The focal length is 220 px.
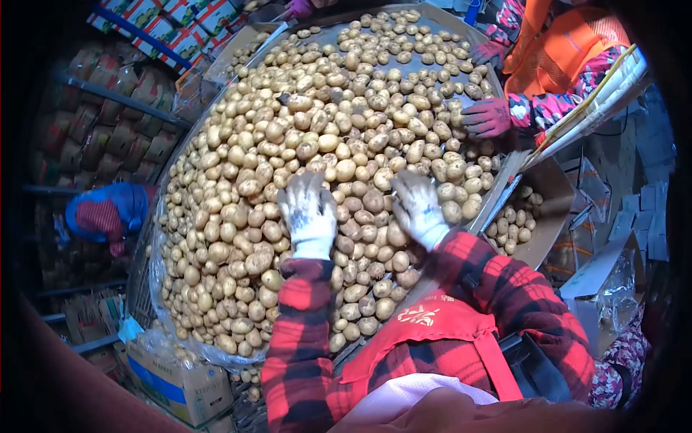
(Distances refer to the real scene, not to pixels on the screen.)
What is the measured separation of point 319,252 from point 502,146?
639 mm

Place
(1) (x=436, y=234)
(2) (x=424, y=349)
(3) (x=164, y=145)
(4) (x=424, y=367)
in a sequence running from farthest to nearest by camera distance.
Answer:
(3) (x=164, y=145), (1) (x=436, y=234), (2) (x=424, y=349), (4) (x=424, y=367)

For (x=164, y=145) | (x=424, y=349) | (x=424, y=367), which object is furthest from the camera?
(x=164, y=145)

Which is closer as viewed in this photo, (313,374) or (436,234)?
(313,374)

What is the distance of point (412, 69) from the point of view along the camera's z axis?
1.972 feet

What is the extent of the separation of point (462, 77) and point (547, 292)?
70.0cm

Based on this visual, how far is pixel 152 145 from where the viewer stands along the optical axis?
1321 mm

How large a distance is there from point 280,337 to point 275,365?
0.055m

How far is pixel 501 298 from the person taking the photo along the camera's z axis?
0.963ft

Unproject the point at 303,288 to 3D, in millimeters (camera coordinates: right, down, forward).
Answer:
(-70, 107, 345)

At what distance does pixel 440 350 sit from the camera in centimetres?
20.8

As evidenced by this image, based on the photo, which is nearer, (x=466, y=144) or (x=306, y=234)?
(x=306, y=234)

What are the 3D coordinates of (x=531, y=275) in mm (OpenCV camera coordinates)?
(317, 90, 273)

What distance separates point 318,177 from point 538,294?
1.378 ft

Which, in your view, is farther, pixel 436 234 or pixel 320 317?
pixel 436 234

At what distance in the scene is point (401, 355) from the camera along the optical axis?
22.5cm

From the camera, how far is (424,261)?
544mm

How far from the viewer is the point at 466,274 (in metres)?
0.372

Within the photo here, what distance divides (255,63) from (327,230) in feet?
2.420

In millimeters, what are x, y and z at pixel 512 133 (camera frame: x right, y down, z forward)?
(486, -263, 475)

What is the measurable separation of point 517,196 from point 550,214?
160 mm

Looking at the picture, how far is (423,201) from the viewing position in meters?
0.439

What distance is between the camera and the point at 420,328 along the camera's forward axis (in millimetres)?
250
